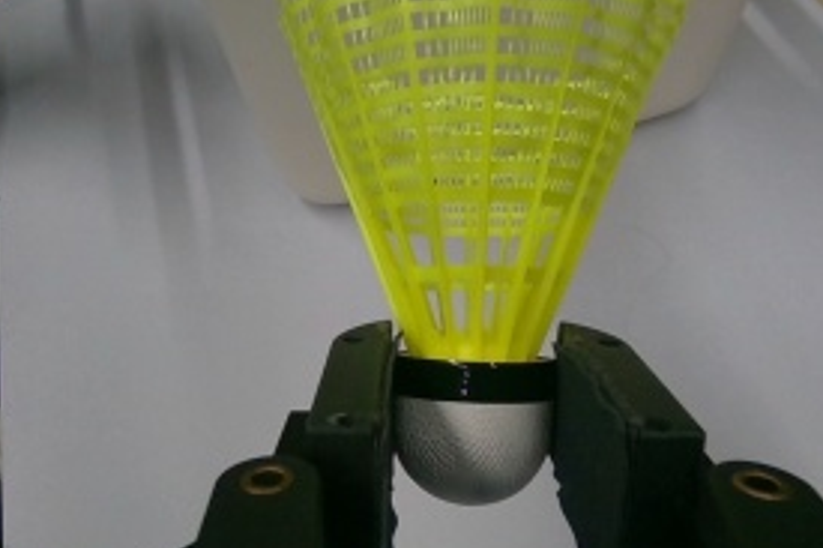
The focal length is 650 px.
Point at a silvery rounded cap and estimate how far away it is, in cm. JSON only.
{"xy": [474, 408], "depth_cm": 8.9}
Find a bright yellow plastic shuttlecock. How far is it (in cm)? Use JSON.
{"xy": [477, 67], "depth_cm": 7.2}
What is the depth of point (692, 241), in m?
0.326
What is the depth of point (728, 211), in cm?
33.3
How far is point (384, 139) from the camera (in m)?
0.078
